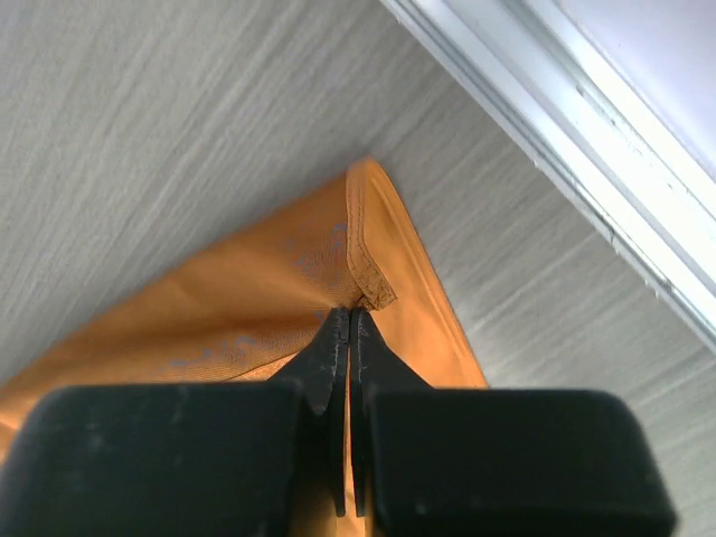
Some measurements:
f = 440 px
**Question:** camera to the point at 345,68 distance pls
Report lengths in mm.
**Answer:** 209mm

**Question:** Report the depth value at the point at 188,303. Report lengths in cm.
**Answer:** 26.0cm

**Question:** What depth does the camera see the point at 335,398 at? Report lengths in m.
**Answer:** 0.075m

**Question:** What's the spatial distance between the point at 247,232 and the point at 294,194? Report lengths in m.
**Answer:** 0.035m

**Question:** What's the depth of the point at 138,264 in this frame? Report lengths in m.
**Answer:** 0.273m

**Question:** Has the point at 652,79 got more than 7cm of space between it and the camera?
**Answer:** yes

